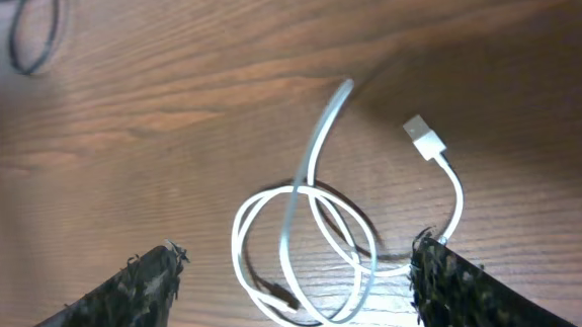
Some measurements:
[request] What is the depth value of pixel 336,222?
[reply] Approximately 22.0 cm
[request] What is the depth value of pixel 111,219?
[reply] Approximately 30.6 cm
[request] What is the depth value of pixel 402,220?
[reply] Approximately 20.3 cm
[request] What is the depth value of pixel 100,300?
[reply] Approximately 6.9 cm
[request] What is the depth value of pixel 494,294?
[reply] Approximately 6.7 cm
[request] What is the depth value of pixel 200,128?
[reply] Approximately 27.1 cm
